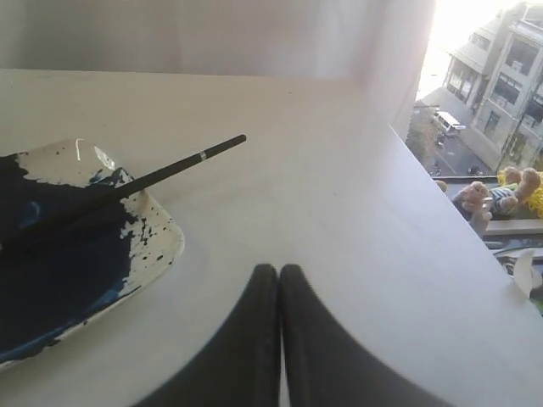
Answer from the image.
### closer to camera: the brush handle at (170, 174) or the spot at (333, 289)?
The spot at (333, 289).

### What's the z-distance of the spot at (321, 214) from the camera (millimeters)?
418 mm.

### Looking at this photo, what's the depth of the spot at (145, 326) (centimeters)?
29.7 cm.

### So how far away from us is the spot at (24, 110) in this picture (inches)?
21.7 in.

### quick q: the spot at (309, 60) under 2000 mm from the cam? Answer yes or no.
Yes.

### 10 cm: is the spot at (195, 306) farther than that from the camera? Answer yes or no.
Yes.

